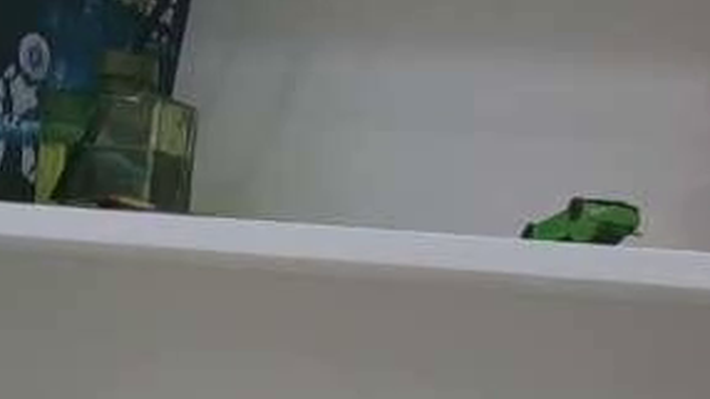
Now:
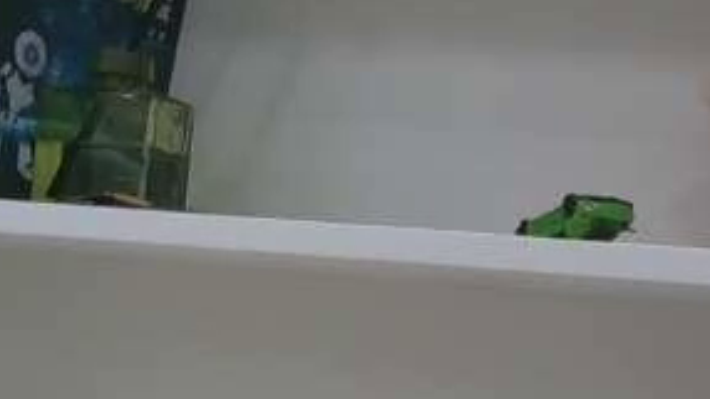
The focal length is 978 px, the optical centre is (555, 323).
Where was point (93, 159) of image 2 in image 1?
[96, 162]
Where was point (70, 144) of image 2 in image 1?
[74, 147]
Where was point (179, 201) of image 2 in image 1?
[183, 204]
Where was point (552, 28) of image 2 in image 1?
[556, 31]
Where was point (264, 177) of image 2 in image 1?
[267, 179]
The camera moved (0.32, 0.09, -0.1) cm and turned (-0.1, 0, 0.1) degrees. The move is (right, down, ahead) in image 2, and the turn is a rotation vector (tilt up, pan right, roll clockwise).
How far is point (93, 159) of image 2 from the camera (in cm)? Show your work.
Same point in image 1: (96, 162)
Lens distortion: small
Without the rotation = (96, 162) rotated by (0.1, 0, -0.1) degrees = (96, 161)
Shift in x = 96 - 93 = 3 px, too small to triangulate
Depth: about 64.7 cm
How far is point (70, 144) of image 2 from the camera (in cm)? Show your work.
Same point in image 1: (74, 147)
Lens distortion: small
Without the rotation = (74, 147) rotated by (0.1, 0, -0.1) degrees = (74, 146)
Shift in x = 74 - 70 = 4 px, too small to triangulate
Depth: about 65.1 cm
